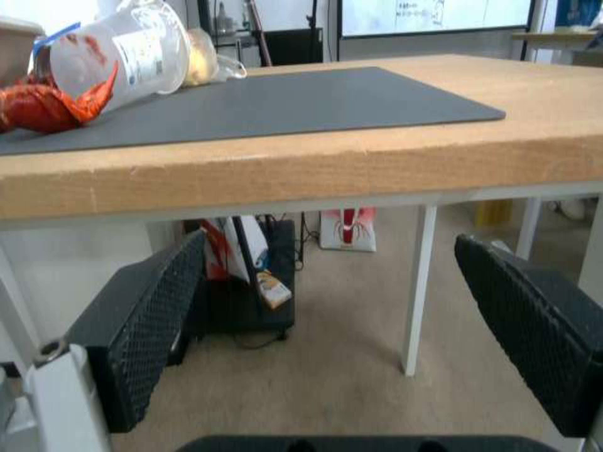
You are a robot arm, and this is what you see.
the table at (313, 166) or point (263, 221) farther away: Point (263, 221)
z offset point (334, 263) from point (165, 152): 132 centimetres
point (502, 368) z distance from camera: 96 centimetres
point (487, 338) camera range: 106 centimetres
